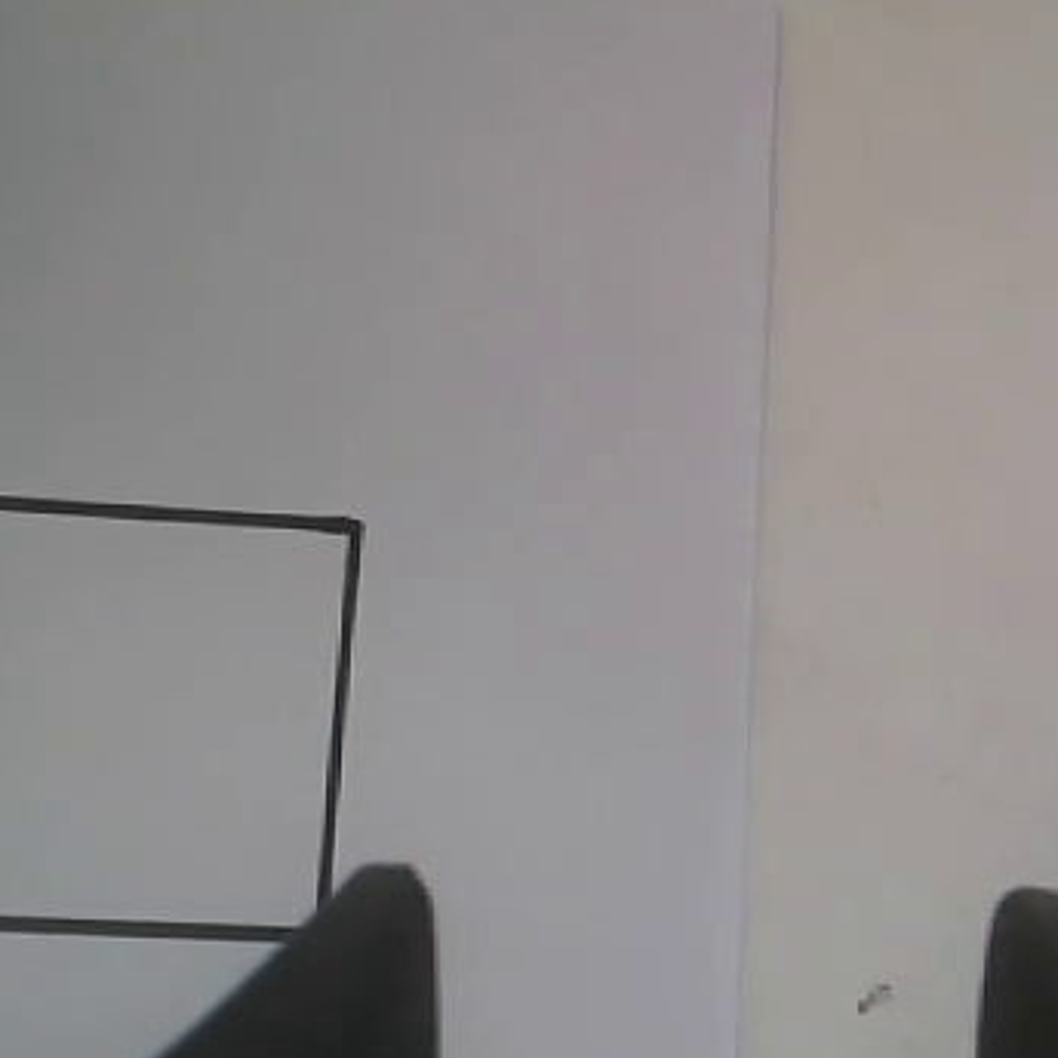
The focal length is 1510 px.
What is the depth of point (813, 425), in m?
0.322
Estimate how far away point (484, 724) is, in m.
0.305
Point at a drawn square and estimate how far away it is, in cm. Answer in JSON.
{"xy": [124, 724], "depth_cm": 30.1}
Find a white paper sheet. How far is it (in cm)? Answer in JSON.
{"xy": [555, 296], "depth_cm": 32.8}
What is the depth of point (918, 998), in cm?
29.3
